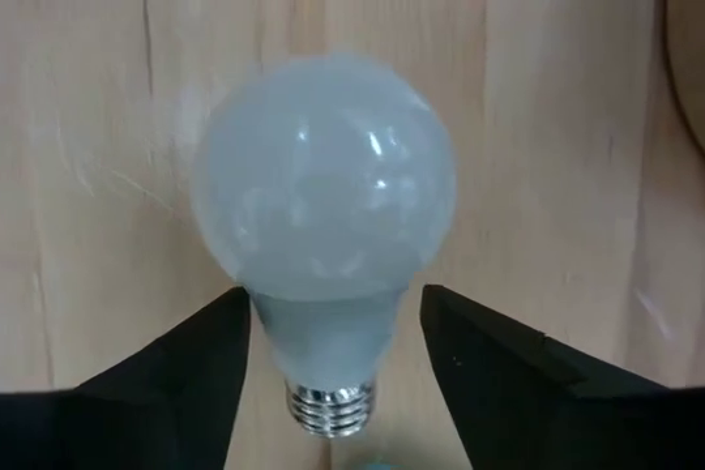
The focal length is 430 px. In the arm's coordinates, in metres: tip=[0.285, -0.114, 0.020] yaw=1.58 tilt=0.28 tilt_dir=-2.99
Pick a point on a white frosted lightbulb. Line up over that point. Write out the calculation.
White frosted lightbulb: pixel (323, 208)
Spot straight below the gripper: (347, 305)
Gap right in the picture: about -0.007 m
Gap up in the picture: about 0.025 m
Picture right, in the arm's axes = (cos(yaw), sin(yaw)) = (cos(1.58), sin(1.58)) = (-0.009, 1.000)
Picture up, in the arm's axes = (-sin(yaw), cos(yaw)) = (-1.000, -0.009)
Move = gap right * picture right + gap up * picture up = -0.007 * (-0.009, 1.000) + 0.025 * (-1.000, -0.009) = (-0.025, -0.007) m
Goal = tip + move = (0.285, -0.114) + (-0.025, -0.007) = (0.260, -0.121) m
Length of the move = sqrt((-0.025)^2 + (-0.007)^2) = 0.026 m
Already lined up (within 0.02 m)? 0.026 >= 0.02, so no
